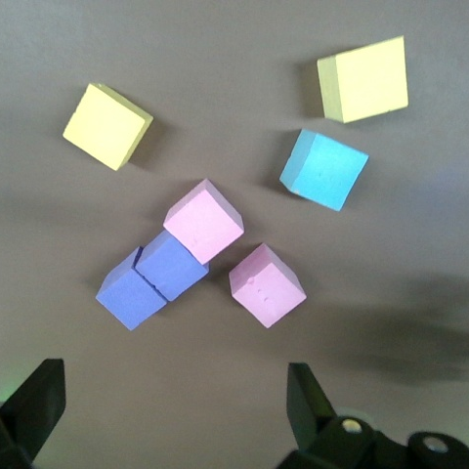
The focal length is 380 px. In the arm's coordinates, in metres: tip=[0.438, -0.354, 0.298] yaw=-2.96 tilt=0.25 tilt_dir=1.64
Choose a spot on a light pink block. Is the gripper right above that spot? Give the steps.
Light pink block: at (202, 220)
Where the gripper would land: (196, 220)
Offset right in the picture ≈ 0.006 m
Offset up in the picture ≈ 0.001 m
Picture right, in the arm's axes = (cos(yaw), sin(yaw)) = (cos(-2.96), sin(-2.96)) = (-0.984, -0.181)
Picture up, in the arm's axes = (-sin(yaw), cos(yaw)) = (0.181, -0.984)
Move = offset right × picture right + offset up × picture up = 0.006 × (-0.984, -0.181) + 0.001 × (0.181, -0.984) = (-0.006, -0.002) m
New position = tip + move = (0.438, -0.354) + (-0.006, -0.002) = (0.432, -0.356) m
Length of the move = √((-0.006)² + (-0.002)²) = 0.006 m
Lined up (within 0.02 m)? 0.006 < 0.02, so yes
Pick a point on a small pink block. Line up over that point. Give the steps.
Small pink block: at (266, 285)
Where the gripper would land: (196, 220)
Offset right in the picture ≈ 0.076 m
Offset up in the picture ≈ -0.078 m
Picture right, in the arm's axes = (cos(yaw), sin(yaw)) = (cos(-2.96), sin(-2.96)) = (-0.984, -0.181)
Picture up, in the arm's axes = (-sin(yaw), cos(yaw)) = (0.181, -0.984)
Move = offset right × picture right + offset up × picture up = 0.076 × (-0.984, -0.181) + (-0.078) × (0.181, -0.984) = (-0.089, 0.063) m
New position = tip + move = (0.438, -0.354) + (-0.089, 0.063) = (0.349, -0.291) m
Length of the move = √((-0.089)² + 0.063²) = 0.109 m
Lined up before the move (within 0.02 m)? 0.109 ≥ 0.02, so no
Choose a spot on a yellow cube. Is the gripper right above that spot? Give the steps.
Yellow cube: at (361, 80)
Where the gripper would land: (196, 220)
Offset right in the picture ≈ 0.154 m
Offset up in the picture ≈ 0.133 m
Picture right, in the arm's axes = (cos(yaw), sin(yaw)) = (cos(-2.96), sin(-2.96)) = (-0.984, -0.181)
Picture up, in the arm's axes = (-sin(yaw), cos(yaw)) = (0.181, -0.984)
Move = offset right × picture right + offset up × picture up = 0.154 × (-0.984, -0.181) + 0.133 × (0.181, -0.984) = (-0.127, -0.159) m
New position = tip + move = (0.438, -0.354) + (-0.127, -0.159) = (0.311, -0.513) m
Length of the move = √((-0.127)² + (-0.159)²) = 0.203 m
Lined up (within 0.02 m)? 0.203 ≥ 0.02, so no
